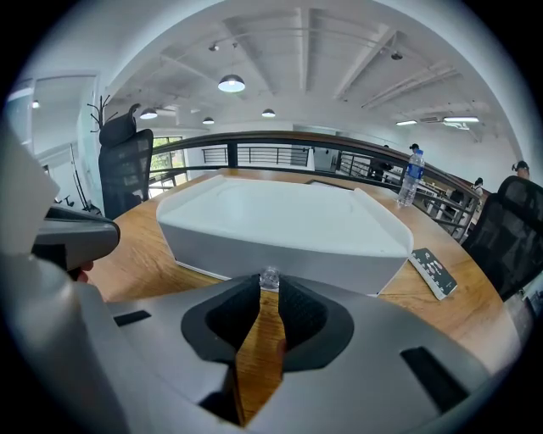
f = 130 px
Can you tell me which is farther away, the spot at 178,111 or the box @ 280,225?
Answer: The spot at 178,111.
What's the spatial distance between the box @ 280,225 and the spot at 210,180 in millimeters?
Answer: ~137 millimetres.
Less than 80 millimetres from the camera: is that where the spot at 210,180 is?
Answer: Nope.
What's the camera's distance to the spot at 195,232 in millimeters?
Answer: ~101 millimetres.
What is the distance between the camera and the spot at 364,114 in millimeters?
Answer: ~3718 millimetres.
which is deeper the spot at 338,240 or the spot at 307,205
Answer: The spot at 307,205.
